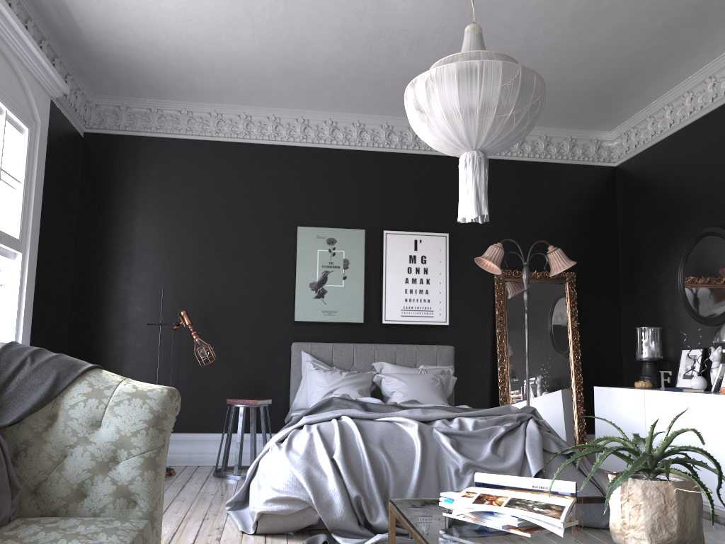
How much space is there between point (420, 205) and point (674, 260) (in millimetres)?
2745

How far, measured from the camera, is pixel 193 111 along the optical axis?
6.94 meters

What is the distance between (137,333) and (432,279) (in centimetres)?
325

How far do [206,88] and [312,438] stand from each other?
4113mm

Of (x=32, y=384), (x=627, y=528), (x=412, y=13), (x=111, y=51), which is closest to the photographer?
(x=627, y=528)

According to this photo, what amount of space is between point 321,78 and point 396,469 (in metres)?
4.01

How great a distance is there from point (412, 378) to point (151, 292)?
2917 mm

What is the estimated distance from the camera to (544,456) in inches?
167

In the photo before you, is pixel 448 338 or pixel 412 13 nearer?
pixel 412 13

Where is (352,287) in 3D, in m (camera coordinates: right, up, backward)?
(-0.11, -0.04, -6.96)

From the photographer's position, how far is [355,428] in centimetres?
423

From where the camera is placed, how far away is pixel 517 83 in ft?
10.5

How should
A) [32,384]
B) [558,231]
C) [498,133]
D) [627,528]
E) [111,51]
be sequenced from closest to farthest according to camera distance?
[627,528], [32,384], [498,133], [111,51], [558,231]

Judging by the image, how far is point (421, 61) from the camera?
233 inches

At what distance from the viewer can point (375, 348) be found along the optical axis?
22.3 ft

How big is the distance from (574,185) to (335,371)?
3.71 metres

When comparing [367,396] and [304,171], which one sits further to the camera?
[304,171]

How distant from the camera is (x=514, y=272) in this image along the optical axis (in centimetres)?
726

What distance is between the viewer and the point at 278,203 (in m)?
7.02

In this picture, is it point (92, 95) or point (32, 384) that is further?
point (92, 95)

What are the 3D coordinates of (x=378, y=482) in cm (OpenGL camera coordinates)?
(10, -126, -399)

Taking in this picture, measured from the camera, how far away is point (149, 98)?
683 cm

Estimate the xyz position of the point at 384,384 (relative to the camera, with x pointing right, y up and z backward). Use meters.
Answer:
(0.23, -1.01, -6.39)
